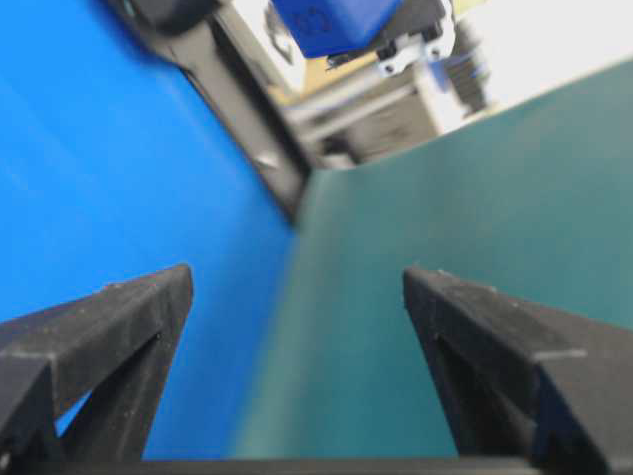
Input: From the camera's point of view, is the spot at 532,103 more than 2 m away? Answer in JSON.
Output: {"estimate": false}
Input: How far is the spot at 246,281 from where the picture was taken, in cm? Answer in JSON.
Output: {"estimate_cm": 72.3}
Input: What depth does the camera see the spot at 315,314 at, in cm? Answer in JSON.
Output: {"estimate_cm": 75.9}
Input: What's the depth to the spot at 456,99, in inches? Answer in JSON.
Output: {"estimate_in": 89.5}
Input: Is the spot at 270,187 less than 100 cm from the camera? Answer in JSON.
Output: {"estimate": true}
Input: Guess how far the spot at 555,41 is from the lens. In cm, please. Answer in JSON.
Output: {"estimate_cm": 236.1}
